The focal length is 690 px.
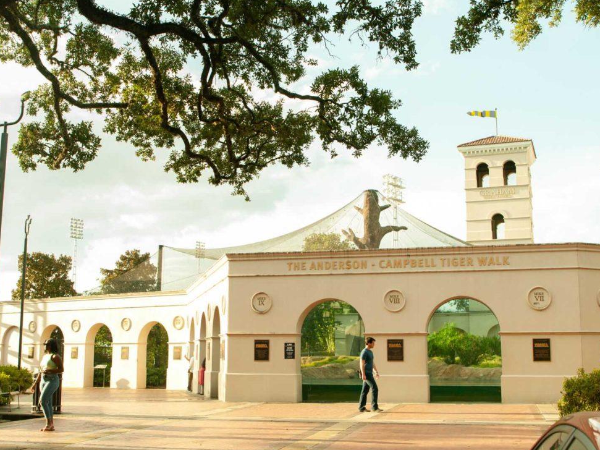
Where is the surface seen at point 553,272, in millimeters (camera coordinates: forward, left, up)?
(19365, -7025, -1329)

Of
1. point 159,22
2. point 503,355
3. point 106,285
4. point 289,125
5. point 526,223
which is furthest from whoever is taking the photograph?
point 526,223

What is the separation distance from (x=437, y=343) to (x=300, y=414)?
38.9 ft

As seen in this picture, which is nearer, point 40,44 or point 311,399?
point 40,44

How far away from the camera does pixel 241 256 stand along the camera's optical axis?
68.6ft

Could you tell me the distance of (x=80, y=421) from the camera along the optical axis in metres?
14.9

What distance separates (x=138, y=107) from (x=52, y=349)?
520cm

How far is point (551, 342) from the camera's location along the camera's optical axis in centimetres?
1910

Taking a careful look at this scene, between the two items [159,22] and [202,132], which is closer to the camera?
[159,22]

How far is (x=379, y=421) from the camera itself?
14.8 m

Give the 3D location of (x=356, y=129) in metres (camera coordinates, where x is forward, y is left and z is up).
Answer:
(13.12, -1.07, 1.80)

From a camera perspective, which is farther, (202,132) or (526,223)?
(526,223)

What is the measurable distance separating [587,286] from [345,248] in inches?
358

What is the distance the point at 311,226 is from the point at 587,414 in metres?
22.5

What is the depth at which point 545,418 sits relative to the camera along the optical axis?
14691mm

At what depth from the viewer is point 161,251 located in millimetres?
34033

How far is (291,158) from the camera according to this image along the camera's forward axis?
14.5 metres

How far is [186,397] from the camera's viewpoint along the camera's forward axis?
2396cm

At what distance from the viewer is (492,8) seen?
11.8 m

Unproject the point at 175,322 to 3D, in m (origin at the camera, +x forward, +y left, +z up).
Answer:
(31.26, 5.65, -4.40)

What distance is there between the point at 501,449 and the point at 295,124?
23.3ft

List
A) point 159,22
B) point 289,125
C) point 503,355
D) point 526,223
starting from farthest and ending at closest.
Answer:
1. point 526,223
2. point 503,355
3. point 289,125
4. point 159,22

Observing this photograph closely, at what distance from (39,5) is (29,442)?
27.9 feet
